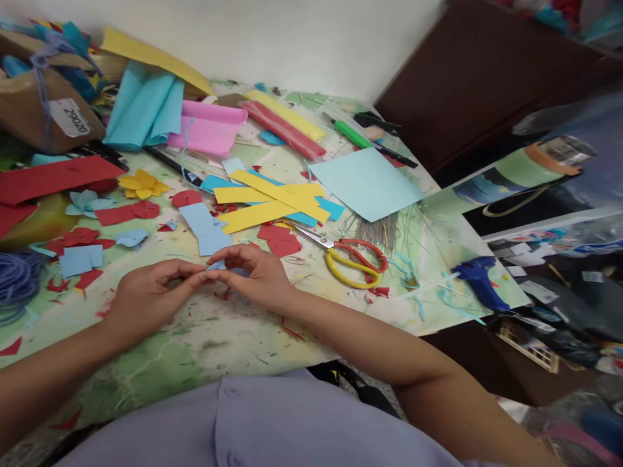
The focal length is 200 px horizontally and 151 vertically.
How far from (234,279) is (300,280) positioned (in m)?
0.123

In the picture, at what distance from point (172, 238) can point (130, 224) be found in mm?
67

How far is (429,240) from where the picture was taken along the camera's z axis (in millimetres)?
473

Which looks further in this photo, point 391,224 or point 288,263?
point 391,224

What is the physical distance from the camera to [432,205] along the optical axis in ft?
1.659

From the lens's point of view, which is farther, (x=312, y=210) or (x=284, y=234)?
(x=312, y=210)

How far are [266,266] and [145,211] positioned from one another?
0.231m

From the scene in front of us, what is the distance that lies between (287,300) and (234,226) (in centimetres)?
17.0

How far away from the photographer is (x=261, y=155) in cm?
42.8

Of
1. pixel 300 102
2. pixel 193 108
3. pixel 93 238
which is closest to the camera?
pixel 93 238

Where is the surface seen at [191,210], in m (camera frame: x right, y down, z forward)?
(-0.184, -0.047, 0.283)

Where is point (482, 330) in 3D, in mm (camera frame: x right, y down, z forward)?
(544, 424, 781)

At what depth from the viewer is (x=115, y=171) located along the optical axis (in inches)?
10.32

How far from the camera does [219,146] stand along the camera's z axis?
13.85 inches

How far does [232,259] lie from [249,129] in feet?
1.403

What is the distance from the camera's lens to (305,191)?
1.313ft

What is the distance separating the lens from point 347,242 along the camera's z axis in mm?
377

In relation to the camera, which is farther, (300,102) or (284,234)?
(300,102)

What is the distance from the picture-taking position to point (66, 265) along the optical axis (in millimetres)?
201

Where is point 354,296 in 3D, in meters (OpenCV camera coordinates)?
(0.064, 0.132, 0.337)

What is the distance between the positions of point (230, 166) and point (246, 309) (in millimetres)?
329

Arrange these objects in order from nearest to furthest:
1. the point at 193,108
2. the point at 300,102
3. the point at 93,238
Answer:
the point at 93,238, the point at 193,108, the point at 300,102

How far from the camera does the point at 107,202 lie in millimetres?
254
